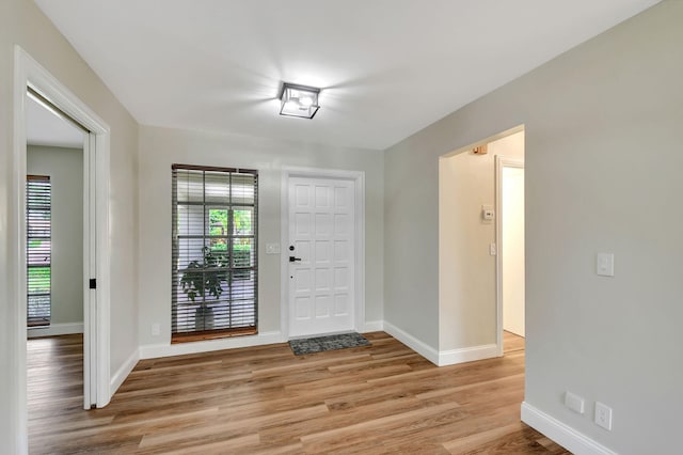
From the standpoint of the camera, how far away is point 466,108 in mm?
2689

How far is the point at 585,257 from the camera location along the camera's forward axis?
5.94 ft

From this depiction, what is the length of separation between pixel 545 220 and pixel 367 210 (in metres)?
2.33

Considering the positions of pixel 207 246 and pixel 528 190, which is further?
pixel 207 246

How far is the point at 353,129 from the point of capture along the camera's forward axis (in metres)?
3.33

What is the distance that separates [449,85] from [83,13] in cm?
231

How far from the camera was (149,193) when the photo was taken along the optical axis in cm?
323

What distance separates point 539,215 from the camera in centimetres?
208

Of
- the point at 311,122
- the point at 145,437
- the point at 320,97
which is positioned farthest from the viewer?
the point at 311,122

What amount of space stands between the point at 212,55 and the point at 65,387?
3000 mm

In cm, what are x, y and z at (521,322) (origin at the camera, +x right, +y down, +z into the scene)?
(235, 124, 396)

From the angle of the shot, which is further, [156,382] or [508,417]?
[156,382]

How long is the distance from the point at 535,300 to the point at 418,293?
140cm

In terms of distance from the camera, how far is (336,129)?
3.33 meters

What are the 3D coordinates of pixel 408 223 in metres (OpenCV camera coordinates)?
(0.80, -0.04, 3.62)

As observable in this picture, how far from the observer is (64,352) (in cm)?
337

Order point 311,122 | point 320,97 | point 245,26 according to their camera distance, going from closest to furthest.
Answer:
1. point 245,26
2. point 320,97
3. point 311,122

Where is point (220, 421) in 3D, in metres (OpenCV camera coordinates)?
(-0.87, 1.39, 2.17)

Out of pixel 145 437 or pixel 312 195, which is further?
pixel 312 195

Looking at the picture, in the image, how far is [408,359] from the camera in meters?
3.23

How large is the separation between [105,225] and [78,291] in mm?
2595

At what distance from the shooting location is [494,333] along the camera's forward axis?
3303mm

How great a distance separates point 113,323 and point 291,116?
2378mm
